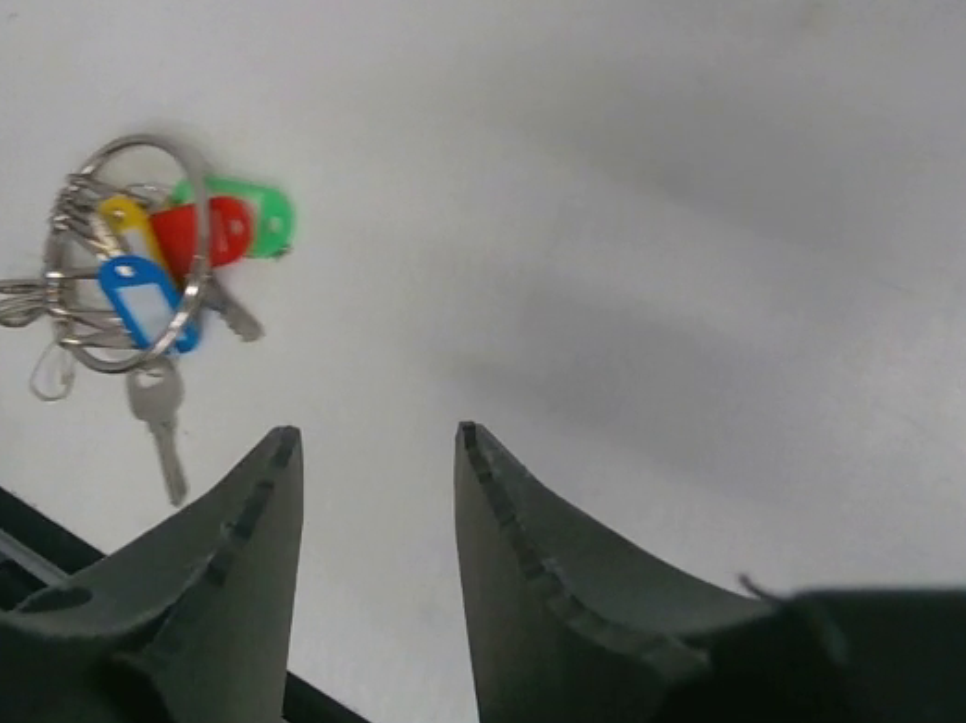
**Is the red key at <173, 224> within 10 centimetres of the gripper's fingertips, taking the shortest straight path? True or false?**
False.

**i'm wondering: would 20 centimetres forward leave the fingertips short of the green key at <265, 198>? True or false?**
False.

**gripper needs to line up with the green key at <265, 198>. which way should it move sideways, left or right?**
Left.

